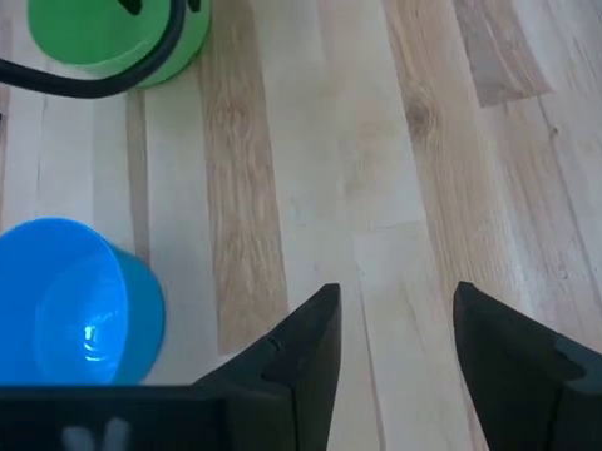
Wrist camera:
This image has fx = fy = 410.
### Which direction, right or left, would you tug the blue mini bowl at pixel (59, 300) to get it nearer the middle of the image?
Right.

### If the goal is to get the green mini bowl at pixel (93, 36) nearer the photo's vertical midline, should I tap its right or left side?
Left.

